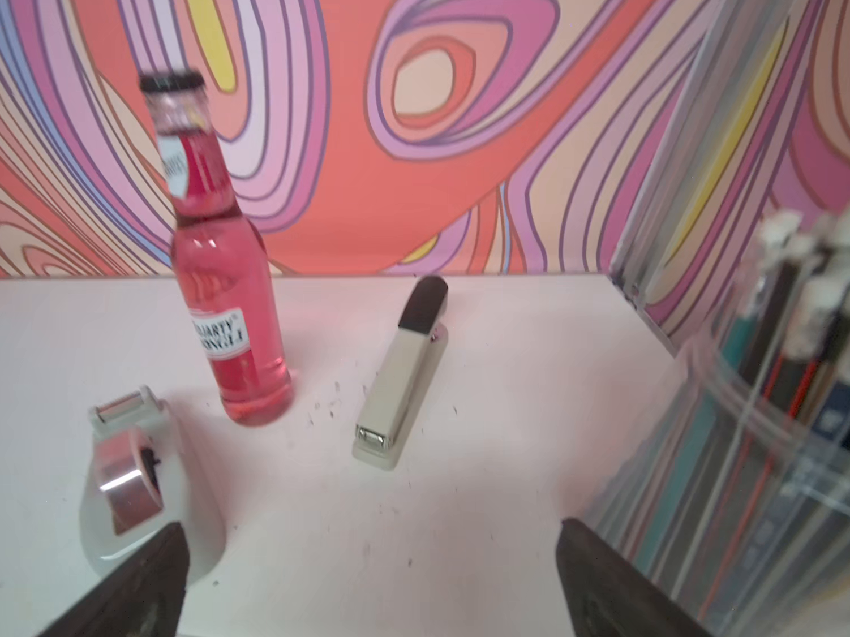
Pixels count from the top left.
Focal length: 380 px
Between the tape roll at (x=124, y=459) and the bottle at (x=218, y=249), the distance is one hundred fifteen millimetres.
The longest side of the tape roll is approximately forty-eight millimetres.
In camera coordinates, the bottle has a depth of two hundred twelve millimetres.
